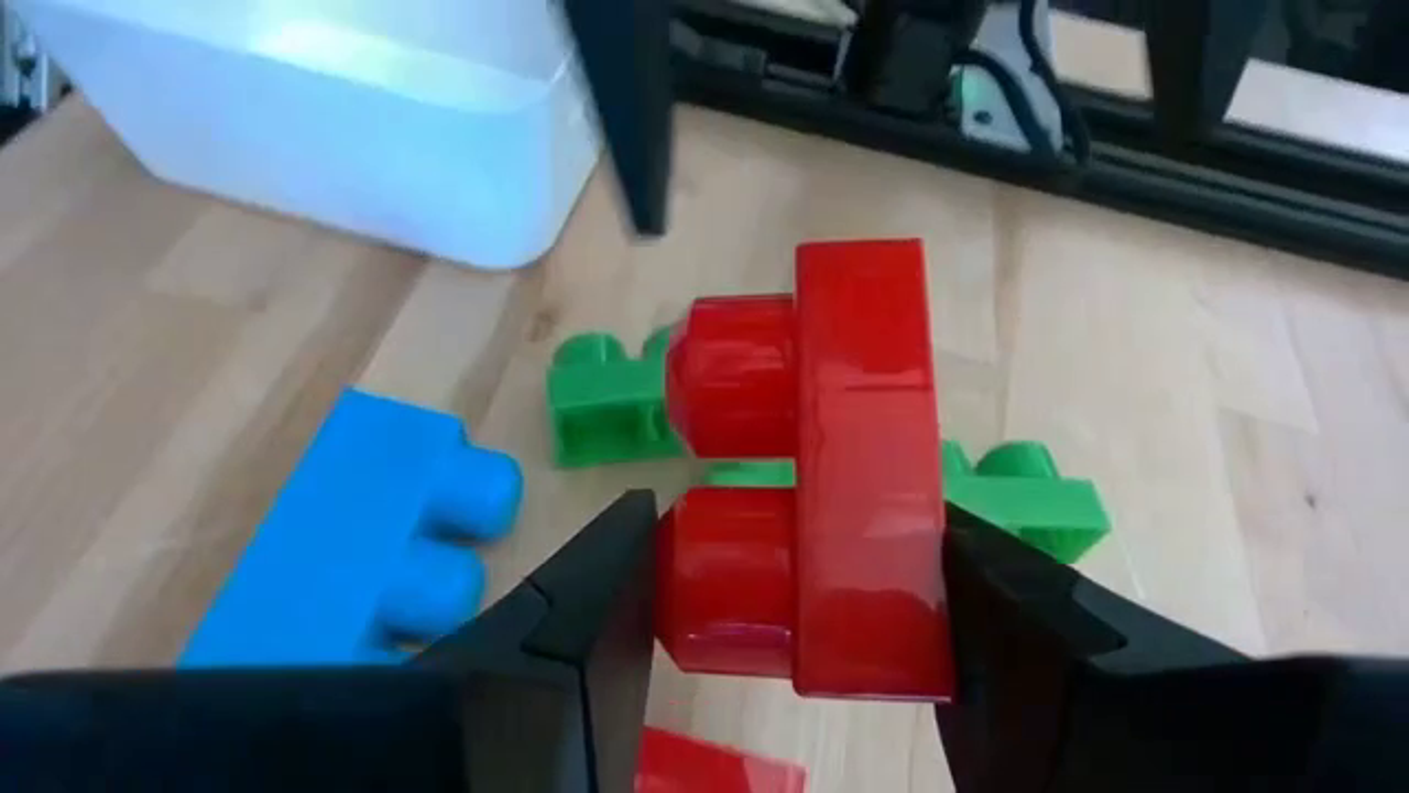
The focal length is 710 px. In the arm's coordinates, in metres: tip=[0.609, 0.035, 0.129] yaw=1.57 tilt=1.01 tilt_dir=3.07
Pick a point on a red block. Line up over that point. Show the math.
Red block: pixel (800, 587)
Where the gripper would land: (776, 520)
Offset right in the picture ≈ -0.001 m
Offset up in the picture ≈ -0.017 m
Picture right, in the arm's axes = (cos(yaw), sin(yaw)) = (cos(1.57), sin(1.57)) = (0.001, 1.000)
Picture up, in the arm's axes = (-sin(yaw), cos(yaw)) = (-1.000, 0.001)
Move = offset right · picture right + offset up · picture up = -0.001 · (0.001, 1.000) + (-0.017) · (-1.000, 0.001) = (0.017, -0.001) m
Target = tip + move = (0.609, 0.035) + (0.017, -0.001) = (0.626, 0.034) m
Distance to move = √(0.017² + (-0.001)²) = 0.017 m
Lined up to begin with (within 0.02 m)? 0.017 < 0.02, so yes
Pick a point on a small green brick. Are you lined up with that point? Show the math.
Small green brick: pixel (608, 419)
Where the gripper would land: (776, 520)
Offset right in the picture ≈ -0.033 m
Offset up in the picture ≈ 0.082 m
Picture right, in the arm's axes = (cos(yaw), sin(yaw)) = (cos(1.57), sin(1.57)) = (0.001, 1.000)
Picture up, in the arm's axes = (-sin(yaw), cos(yaw)) = (-1.000, 0.001)
Move = offset right · picture right + offset up · picture up = -0.033 · (0.001, 1.000) + 0.082 · (-1.000, 0.001) = (-0.082, -0.033) m
Target = tip + move = (0.609, 0.035) + (-0.082, -0.033) = (0.527, 0.002) m
Distance to move = √((-0.082)² + (-0.033)²) = 0.088 m
Lined up (within 0.02 m)? 0.088 ≥ 0.02, so no
